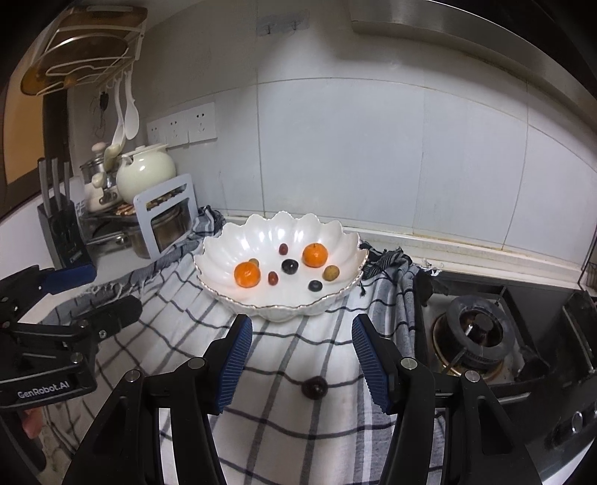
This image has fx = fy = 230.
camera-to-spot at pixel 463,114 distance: 29.5 cm
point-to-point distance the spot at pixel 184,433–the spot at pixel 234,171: 53.0 cm
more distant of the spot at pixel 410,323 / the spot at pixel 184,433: the spot at pixel 410,323
